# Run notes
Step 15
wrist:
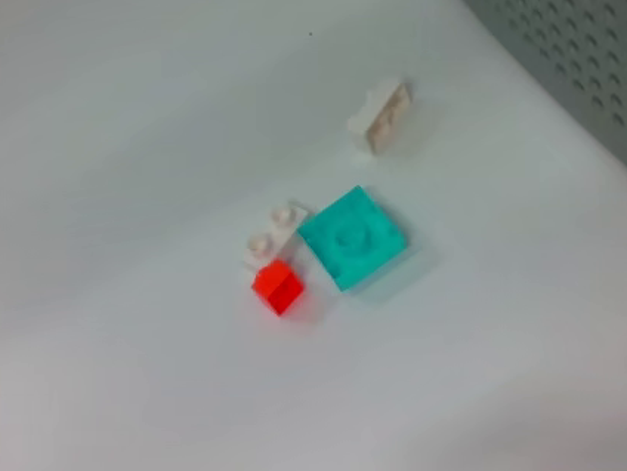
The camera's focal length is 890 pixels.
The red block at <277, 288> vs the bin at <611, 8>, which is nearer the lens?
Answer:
The bin.
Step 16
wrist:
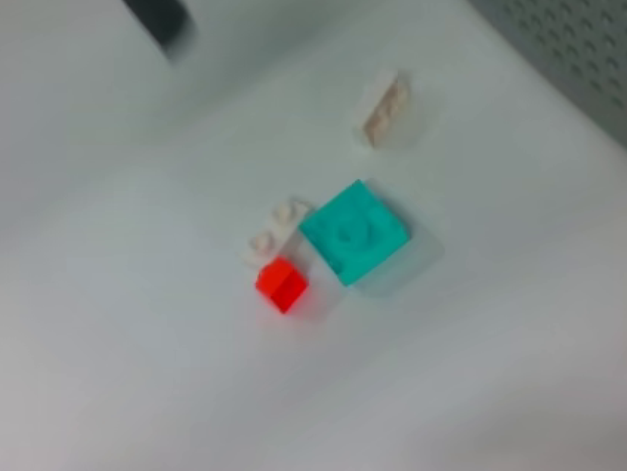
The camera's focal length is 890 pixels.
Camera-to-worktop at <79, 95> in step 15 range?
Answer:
479 mm.
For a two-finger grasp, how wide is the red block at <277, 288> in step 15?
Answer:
17 mm.
